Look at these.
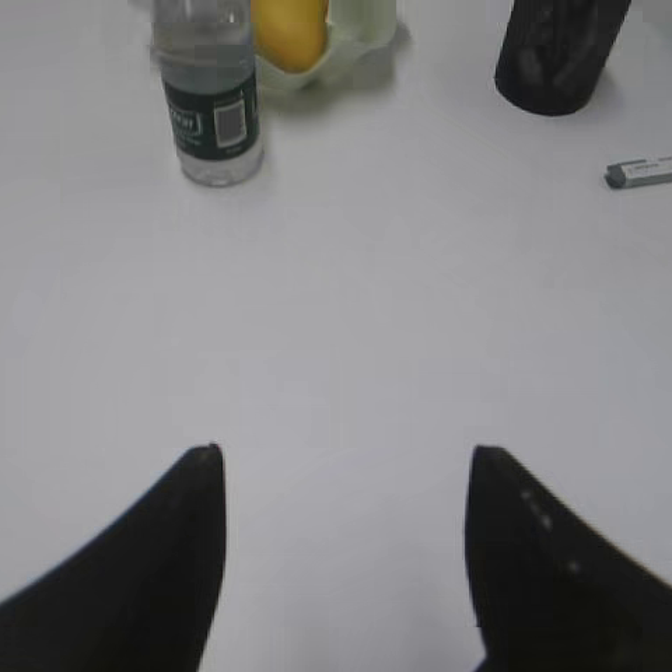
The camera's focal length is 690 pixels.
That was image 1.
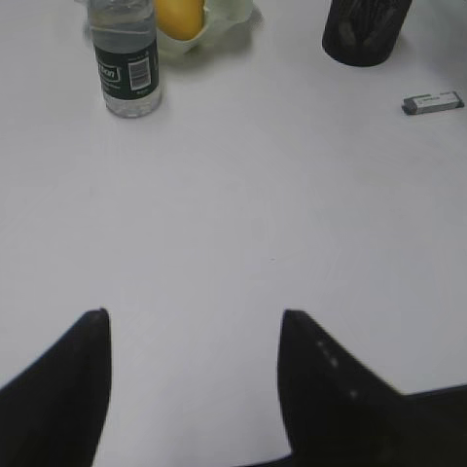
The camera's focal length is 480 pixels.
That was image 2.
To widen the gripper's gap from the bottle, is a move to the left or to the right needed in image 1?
Right
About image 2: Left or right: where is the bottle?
Left
